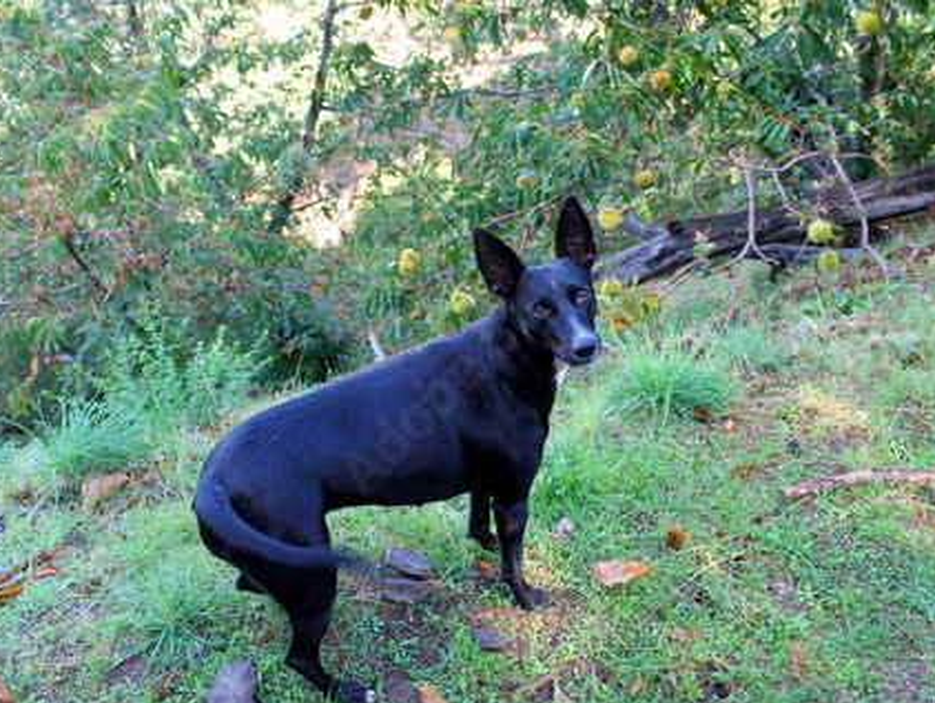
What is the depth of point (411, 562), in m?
2.537
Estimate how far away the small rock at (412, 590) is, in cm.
243.4
